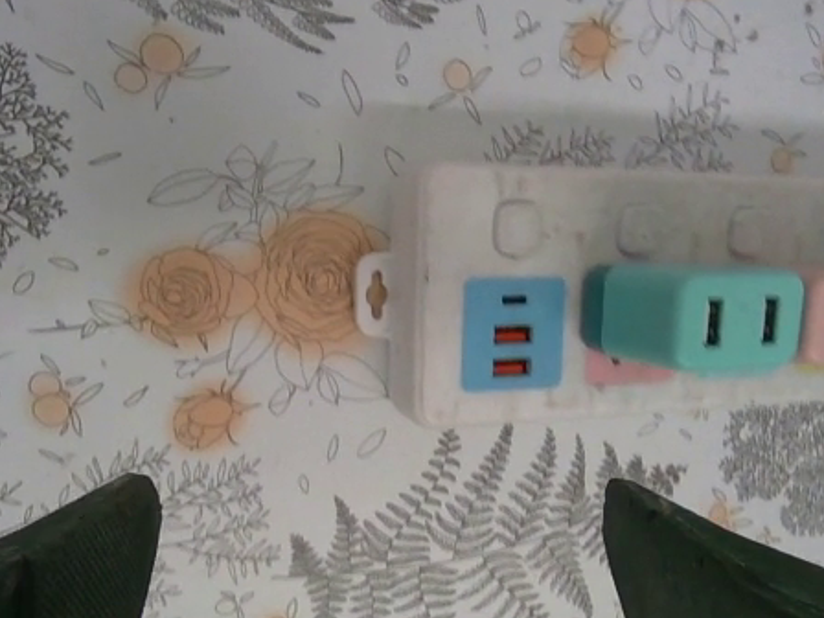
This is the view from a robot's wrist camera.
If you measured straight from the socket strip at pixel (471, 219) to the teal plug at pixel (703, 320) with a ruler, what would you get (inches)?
2.7
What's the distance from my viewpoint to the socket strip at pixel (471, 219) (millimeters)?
206
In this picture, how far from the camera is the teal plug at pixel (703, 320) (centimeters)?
18.2
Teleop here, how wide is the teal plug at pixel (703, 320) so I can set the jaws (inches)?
1.0
